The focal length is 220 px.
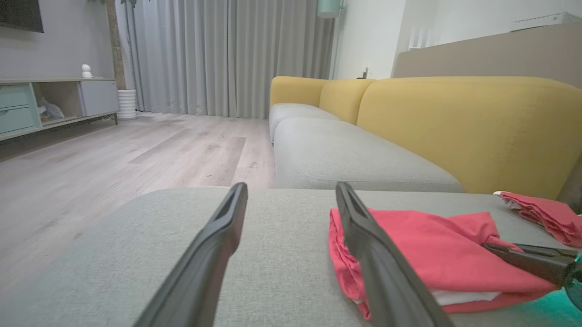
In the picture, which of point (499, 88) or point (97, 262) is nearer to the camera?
point (97, 262)

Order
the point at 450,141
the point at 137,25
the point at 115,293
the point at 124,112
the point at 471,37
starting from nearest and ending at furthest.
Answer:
the point at 115,293, the point at 450,141, the point at 471,37, the point at 124,112, the point at 137,25

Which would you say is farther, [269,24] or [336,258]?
[269,24]

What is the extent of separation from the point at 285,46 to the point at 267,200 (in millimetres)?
3502

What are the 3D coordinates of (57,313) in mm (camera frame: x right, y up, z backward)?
(-218, -131, -191)

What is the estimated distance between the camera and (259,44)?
326.5 centimetres

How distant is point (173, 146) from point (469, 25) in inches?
91.07

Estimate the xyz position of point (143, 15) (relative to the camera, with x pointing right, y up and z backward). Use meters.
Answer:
(-2.023, 2.174, -2.947)

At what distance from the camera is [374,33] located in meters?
2.055

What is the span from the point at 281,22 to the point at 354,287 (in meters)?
3.776

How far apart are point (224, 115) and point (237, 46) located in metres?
1.039

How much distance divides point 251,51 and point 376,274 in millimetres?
3760

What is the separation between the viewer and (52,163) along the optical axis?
4.453ft

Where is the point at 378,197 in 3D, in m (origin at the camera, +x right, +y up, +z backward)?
(0.179, -0.050, -0.451)

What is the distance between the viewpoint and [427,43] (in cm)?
164.5

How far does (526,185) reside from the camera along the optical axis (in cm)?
64.8

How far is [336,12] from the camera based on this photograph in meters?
2.755

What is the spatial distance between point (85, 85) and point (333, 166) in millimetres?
2452

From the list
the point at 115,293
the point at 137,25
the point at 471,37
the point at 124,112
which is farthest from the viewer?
the point at 137,25

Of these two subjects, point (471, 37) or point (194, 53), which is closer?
point (471, 37)

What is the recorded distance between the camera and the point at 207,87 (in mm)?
3390

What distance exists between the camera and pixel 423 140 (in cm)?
96.0

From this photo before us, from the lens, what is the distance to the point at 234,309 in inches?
8.06
